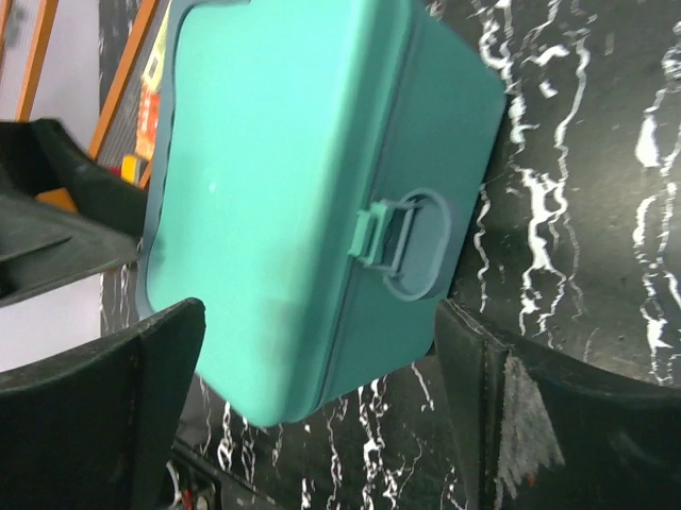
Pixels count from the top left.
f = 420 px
Is the gripper pointing at the lid at x=284, y=82 tightly enough, meaning within 2 centimetres? No.
i need the depth for the lid at x=284, y=82 18 centimetres from the camera.
